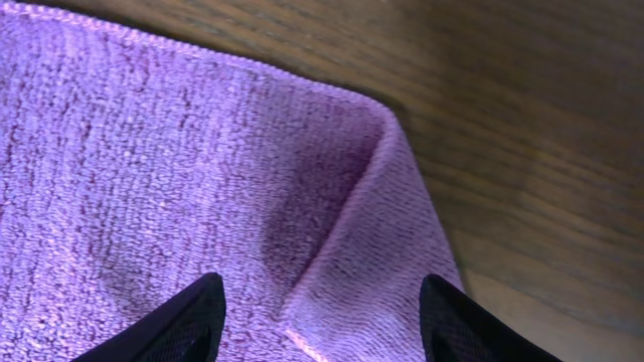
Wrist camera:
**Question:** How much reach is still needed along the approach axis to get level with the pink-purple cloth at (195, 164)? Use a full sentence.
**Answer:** To be level with the pink-purple cloth at (195, 164), the gripper must still advance 4.1 cm.

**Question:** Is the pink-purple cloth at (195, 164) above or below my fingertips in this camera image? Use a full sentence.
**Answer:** The pink-purple cloth at (195, 164) appears above the fingertips in the camera image.

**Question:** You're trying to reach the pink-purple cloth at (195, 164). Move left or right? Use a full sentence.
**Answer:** Relative to the end effector, the pink-purple cloth at (195, 164) falls on the left.

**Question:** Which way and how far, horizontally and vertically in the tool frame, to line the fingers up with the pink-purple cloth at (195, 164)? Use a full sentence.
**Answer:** To center the pink-purple cloth at (195, 164) on the tool axis, the gripper moves 4.6 cm to the left and 2.6 cm up.

